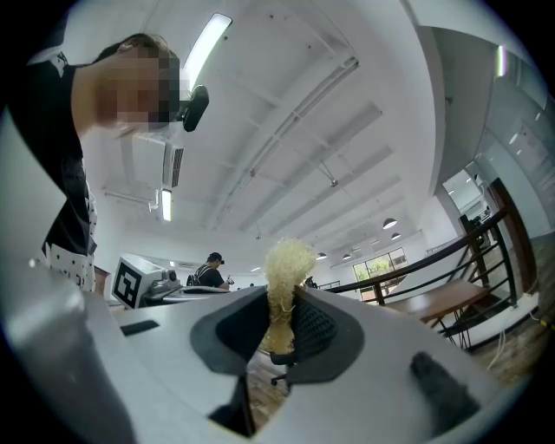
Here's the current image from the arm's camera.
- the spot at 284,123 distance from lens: 195 cm.
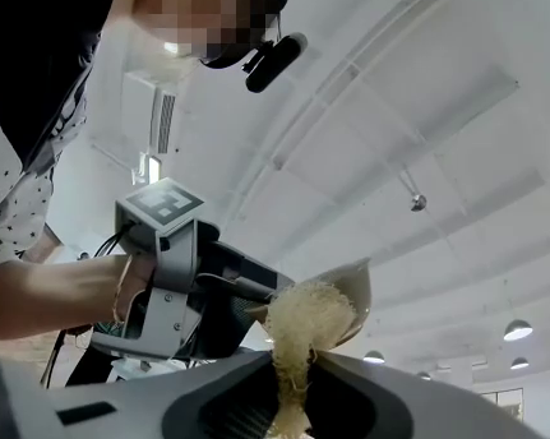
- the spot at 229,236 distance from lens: 443 cm.
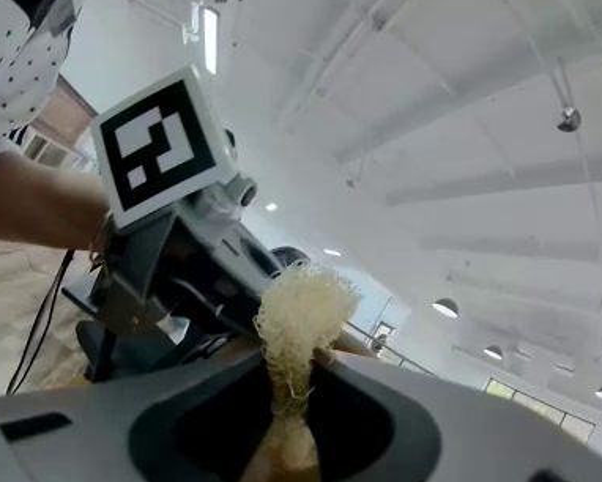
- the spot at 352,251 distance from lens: 664 cm.
